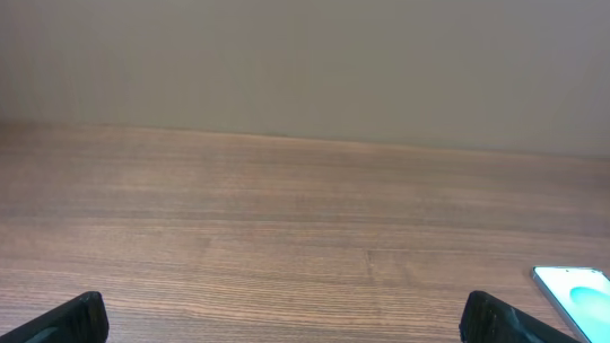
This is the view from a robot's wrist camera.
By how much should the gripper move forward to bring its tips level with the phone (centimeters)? 15.5 cm
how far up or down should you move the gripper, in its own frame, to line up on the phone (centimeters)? down: 17.1 cm
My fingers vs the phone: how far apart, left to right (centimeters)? right: 27.3 cm
